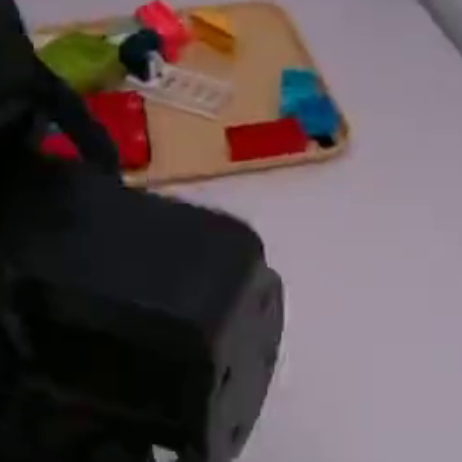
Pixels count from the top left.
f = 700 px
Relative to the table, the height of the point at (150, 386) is 10.1 inches.
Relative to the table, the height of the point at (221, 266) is 11.0 inches.
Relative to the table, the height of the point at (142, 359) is 10.4 inches.
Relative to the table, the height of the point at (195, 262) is 11.0 inches.
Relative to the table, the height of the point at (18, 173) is 10.9 inches.
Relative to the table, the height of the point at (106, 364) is 10.2 inches.
